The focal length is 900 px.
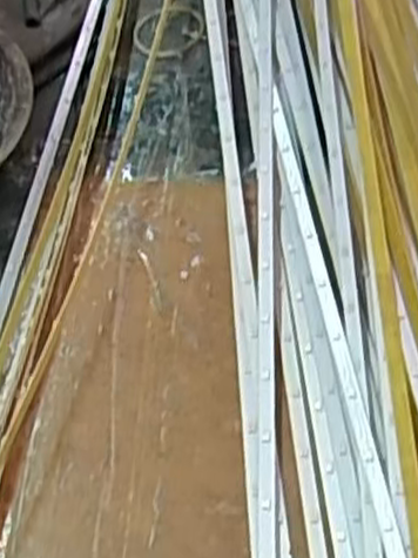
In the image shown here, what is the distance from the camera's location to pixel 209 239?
38.7 cm

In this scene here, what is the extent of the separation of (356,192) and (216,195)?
6.4cm

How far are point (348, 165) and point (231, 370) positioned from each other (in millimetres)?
101

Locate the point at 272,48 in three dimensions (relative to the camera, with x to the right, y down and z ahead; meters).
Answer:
(0.031, -0.112, 0.450)

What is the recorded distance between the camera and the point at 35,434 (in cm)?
33.3

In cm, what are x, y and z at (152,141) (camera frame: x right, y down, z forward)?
(-2.7, -6.5, 43.1)

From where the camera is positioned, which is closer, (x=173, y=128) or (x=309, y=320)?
(x=309, y=320)

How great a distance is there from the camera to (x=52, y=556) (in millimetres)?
305

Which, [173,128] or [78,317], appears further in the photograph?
[173,128]

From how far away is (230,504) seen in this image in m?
0.315

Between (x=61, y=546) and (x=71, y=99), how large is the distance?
223 millimetres

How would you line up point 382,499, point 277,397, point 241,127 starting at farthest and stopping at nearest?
point 241,127, point 277,397, point 382,499

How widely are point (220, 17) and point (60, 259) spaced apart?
0.508ft

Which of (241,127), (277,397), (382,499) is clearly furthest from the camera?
(241,127)

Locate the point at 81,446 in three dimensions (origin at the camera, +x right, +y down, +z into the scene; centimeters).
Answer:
(-4.7, 6.2, 32.9)

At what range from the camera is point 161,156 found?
1.390ft

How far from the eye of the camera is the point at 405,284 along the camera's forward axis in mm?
345

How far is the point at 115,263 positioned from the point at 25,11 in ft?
0.557

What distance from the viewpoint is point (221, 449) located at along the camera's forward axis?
32.9 centimetres

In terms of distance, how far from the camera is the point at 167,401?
0.341 meters

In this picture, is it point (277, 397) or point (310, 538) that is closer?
point (310, 538)

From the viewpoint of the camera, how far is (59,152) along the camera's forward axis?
422mm

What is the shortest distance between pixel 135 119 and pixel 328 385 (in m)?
0.173
